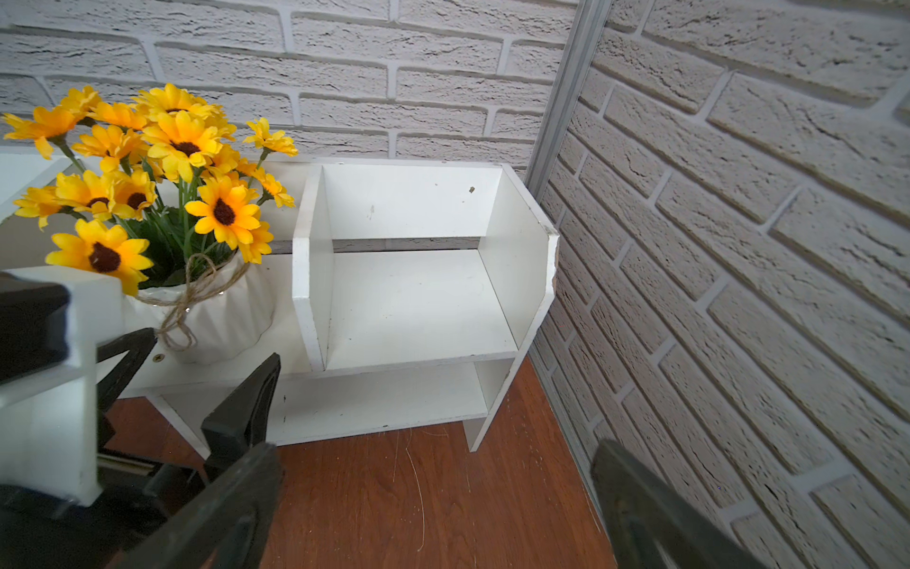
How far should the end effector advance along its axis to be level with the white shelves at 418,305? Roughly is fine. 9 inches in the pointing direction.
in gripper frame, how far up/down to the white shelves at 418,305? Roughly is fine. It's 3 inches down in the gripper's frame.
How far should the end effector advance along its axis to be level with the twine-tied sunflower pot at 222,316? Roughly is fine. 6 inches in the pointing direction.
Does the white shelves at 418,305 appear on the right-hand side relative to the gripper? No
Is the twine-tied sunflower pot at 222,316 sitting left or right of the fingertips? The answer is left.
